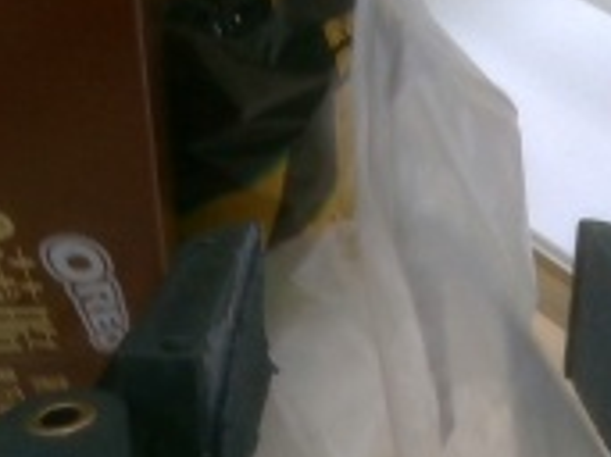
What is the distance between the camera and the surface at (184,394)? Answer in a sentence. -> The surface at (184,394) appears at a camera distance of 71 millimeters.
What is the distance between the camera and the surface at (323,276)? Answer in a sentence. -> The surface at (323,276) lies at roughly 252 millimeters from the camera.
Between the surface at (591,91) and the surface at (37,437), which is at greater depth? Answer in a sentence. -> Of the surface at (591,91) and the surface at (37,437), the more remote from the camera is the surface at (591,91).
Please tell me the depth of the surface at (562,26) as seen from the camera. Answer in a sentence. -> The camera is separated from the surface at (562,26) by 412 millimeters.
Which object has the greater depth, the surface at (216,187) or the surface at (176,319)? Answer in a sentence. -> Depth comparison of the surface at (216,187) and the surface at (176,319): the farther is the surface at (216,187).
